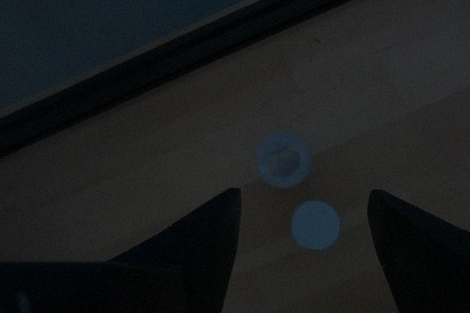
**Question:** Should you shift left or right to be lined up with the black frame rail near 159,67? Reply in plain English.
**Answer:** Easy: left.

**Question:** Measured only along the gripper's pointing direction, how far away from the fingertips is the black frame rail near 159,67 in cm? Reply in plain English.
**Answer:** 14.6 cm.

